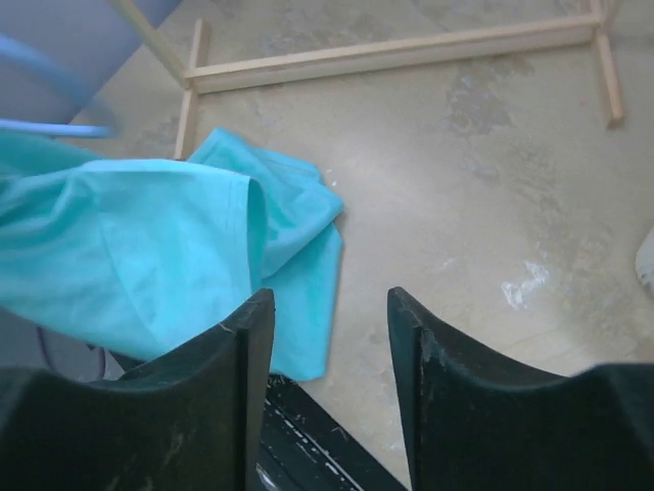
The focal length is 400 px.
farther target (the spot at (321, 255), the spot at (234, 50))	spot at (234, 50)
the spot at (395, 76) depth value (m)	0.586
point-to-point distance the spot at (136, 150)–the spot at (321, 255) (m)	0.377
the spot at (378, 367) observed depth (m)	0.476
the spot at (624, 106) depth (m)	0.500
range to the spot at (478, 307) (m)	0.471
distance the spot at (478, 307) to the spot at (378, 367) (m)	0.138
